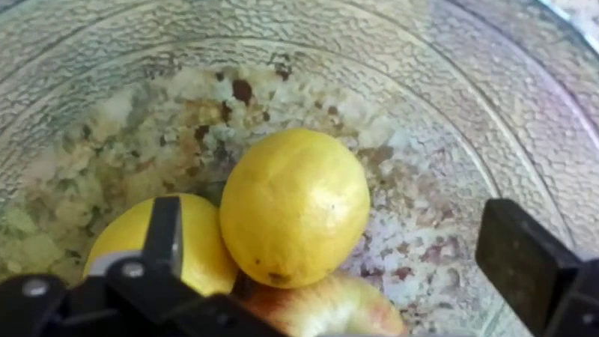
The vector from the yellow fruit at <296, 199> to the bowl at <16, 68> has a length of 10.3 centimeters.
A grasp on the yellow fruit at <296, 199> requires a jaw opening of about 5.3 centimeters.
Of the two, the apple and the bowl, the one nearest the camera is the bowl.
